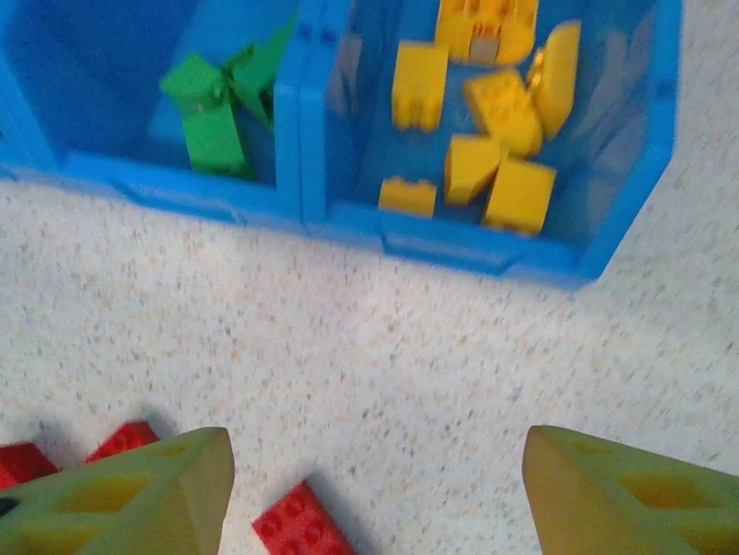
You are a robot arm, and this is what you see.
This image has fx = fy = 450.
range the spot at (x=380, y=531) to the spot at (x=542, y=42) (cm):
33.0
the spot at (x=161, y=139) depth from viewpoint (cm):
30.9
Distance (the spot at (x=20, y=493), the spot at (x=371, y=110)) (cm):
27.6
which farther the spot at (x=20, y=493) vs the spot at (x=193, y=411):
spot at (x=193, y=411)
